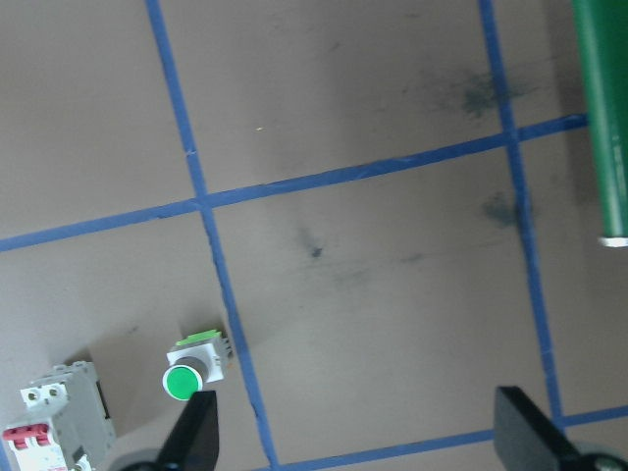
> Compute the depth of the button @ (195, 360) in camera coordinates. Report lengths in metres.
0.328 m
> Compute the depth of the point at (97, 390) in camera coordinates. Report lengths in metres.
0.378 m
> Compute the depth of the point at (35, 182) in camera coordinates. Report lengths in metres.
0.363 m
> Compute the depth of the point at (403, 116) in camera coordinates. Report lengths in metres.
0.345 m
